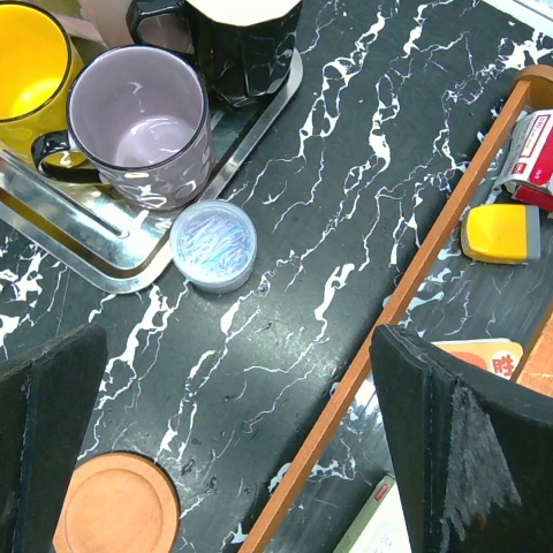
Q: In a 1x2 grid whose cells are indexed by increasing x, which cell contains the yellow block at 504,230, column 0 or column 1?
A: column 1
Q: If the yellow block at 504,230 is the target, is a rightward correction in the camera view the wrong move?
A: no
